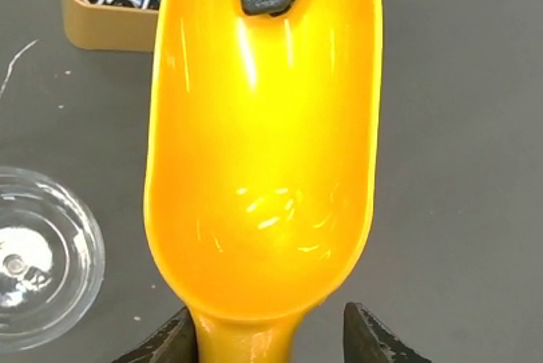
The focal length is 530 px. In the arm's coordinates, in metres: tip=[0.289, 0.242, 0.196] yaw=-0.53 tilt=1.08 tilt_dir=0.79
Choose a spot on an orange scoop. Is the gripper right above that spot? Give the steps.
Orange scoop: pixel (262, 146)
Spot straight below the gripper: (148, 321)
Gap right in the picture ≈ -0.011 m (measured in the arm's xy plane; from this camera angle, the point appears right of the landing spot)
Gap up in the picture ≈ 0.043 m
Picture right, in the arm's axes = (cos(yaw), sin(yaw)) = (cos(-0.53), sin(-0.53)) = (0.863, -0.506)
Picture up, in the arm's axes = (-sin(yaw), cos(yaw)) = (0.506, 0.863)
Move = gap right × picture right + gap up × picture up = -0.011 × (0.863, -0.506) + 0.043 × (0.506, 0.863) = (0.012, 0.043) m
Goal = tip + move = (0.289, 0.242) + (0.012, 0.043) = (0.301, 0.285) m
Length of the move = √(0.012² + 0.043²) = 0.045 m
Lined up (within 0.02 m)? 0.045 ≥ 0.02, so no
